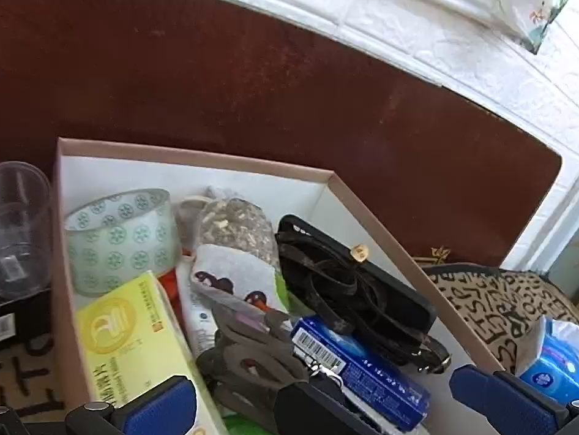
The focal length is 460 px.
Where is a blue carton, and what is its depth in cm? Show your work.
Location: (361, 374)
Edge pixels: (296, 324), (424, 417)
Apparent size = sqrt((424 - 296)**2 + (417 - 324)**2) = 158 px
True size ~ 10.9 cm
Distance from the camera = focal length * true size / apparent size = 460 * 10.9 / 158 = 31.7 cm
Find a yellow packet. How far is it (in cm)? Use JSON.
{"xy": [141, 344], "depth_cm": 21.9}
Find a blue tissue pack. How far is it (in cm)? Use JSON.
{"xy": [569, 368], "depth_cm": 49.0}
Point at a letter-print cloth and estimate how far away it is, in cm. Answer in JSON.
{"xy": [502, 301], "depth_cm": 66.6}
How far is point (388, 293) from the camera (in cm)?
33.4
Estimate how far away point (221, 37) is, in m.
0.31
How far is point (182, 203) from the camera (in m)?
0.37
